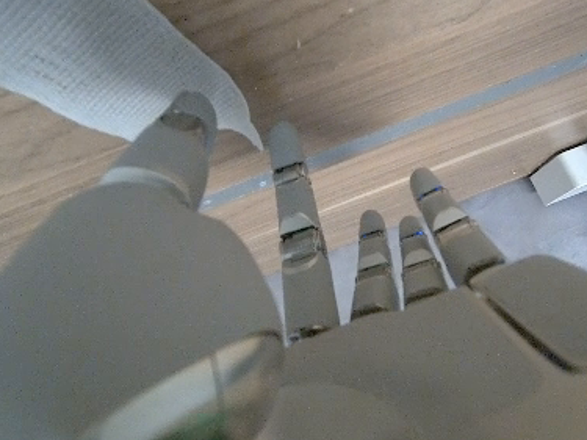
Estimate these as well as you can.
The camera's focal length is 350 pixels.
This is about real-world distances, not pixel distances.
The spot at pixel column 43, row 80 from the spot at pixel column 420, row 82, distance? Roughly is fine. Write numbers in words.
seventeen centimetres
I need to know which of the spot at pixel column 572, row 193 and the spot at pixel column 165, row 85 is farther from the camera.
the spot at pixel column 572, row 193
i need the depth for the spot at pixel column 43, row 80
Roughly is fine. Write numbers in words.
twelve centimetres
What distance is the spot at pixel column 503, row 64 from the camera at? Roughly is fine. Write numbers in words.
twenty centimetres
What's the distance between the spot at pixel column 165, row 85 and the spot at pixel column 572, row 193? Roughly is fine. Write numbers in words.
fifty-one centimetres
